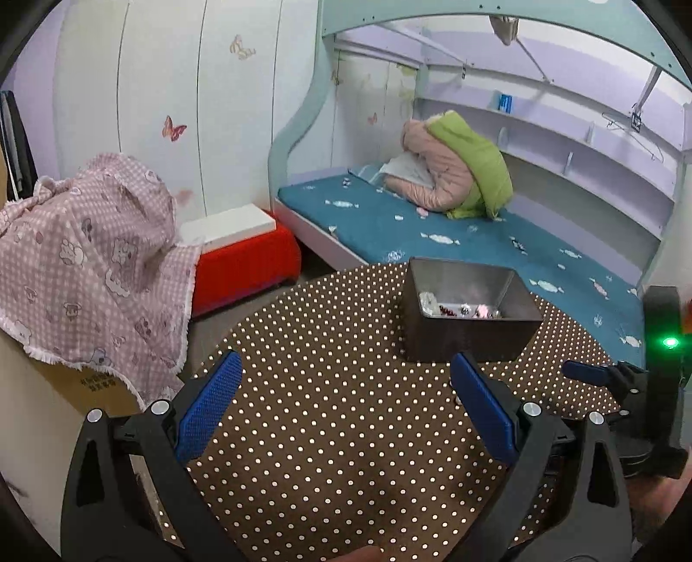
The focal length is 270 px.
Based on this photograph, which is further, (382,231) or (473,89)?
(473,89)

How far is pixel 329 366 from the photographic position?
0.824 ft

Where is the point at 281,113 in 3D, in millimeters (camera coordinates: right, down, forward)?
(-344, -875, 1183)

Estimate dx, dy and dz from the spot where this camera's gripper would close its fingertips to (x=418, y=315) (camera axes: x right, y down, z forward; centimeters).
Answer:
(6.5, -0.1, 9.8)

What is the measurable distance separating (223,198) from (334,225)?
2.131 feet

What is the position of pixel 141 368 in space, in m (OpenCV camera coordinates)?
(-0.540, 0.239, 0.513)

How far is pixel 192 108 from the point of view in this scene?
89.2 cm

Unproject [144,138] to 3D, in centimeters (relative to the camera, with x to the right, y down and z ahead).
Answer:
(-91.5, -63.3, 81.5)

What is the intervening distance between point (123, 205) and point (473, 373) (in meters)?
0.988

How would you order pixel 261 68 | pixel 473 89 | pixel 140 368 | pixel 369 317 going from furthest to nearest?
1. pixel 473 89
2. pixel 261 68
3. pixel 140 368
4. pixel 369 317

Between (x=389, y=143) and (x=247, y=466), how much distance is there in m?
1.970

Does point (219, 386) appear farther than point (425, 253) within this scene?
No

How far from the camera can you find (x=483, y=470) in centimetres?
15.9

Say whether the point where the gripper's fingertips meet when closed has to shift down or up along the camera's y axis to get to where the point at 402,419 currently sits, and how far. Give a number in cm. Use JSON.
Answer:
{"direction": "down", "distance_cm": 9.0}

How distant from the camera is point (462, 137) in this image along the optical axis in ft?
3.796

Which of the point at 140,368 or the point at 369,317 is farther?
the point at 140,368

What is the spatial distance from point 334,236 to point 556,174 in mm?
1295

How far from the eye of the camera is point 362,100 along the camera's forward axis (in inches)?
55.34

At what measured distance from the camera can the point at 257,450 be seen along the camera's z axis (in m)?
0.174

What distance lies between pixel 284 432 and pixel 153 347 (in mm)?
624

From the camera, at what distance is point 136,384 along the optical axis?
499mm

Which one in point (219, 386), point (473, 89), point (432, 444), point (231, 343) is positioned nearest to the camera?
point (219, 386)

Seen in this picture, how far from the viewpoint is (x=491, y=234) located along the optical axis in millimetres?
1162

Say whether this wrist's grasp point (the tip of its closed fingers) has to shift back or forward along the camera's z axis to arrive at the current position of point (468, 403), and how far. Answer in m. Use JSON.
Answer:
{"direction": "back", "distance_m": 0.043}

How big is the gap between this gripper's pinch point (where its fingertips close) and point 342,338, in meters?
0.152

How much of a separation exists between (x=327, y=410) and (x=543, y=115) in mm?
1793

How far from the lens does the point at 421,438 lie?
191 millimetres
